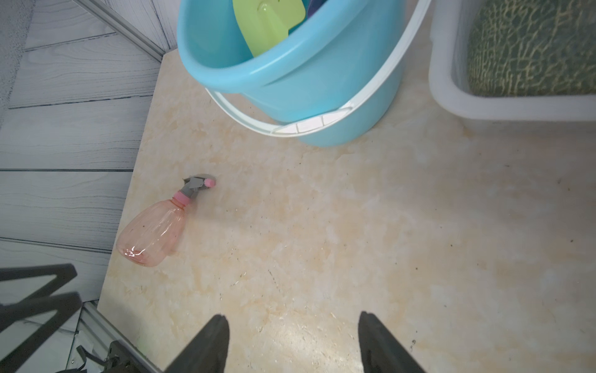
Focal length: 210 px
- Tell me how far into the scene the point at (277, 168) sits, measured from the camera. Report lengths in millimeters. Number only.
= 339
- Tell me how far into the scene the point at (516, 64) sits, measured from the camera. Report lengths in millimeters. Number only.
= 139
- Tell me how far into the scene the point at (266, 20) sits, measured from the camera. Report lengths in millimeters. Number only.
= 209
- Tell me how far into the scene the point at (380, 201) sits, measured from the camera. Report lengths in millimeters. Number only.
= 253
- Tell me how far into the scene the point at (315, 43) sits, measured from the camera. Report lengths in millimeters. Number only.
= 121
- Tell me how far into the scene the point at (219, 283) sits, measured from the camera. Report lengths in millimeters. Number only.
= 358
